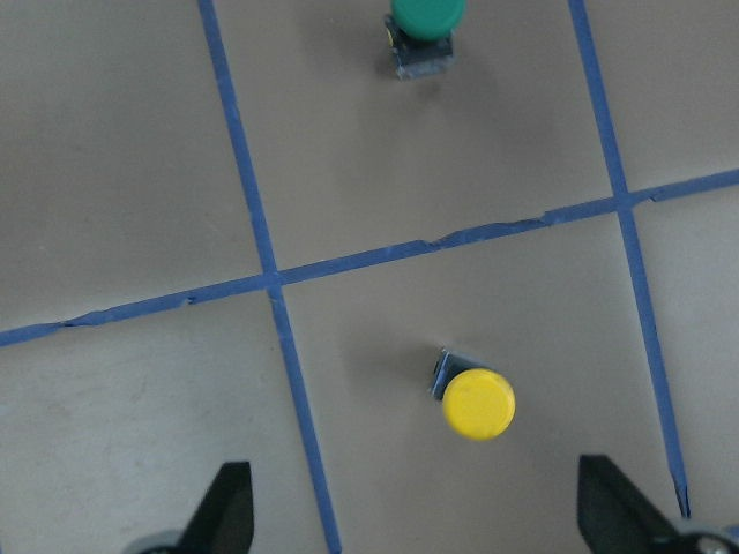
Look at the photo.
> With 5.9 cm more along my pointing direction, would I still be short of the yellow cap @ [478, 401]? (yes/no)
Yes.
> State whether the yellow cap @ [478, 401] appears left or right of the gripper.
Right.
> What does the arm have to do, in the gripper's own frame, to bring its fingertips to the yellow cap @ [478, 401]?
Right by 4.5 cm; down by 2.2 cm; forward by 12.5 cm.
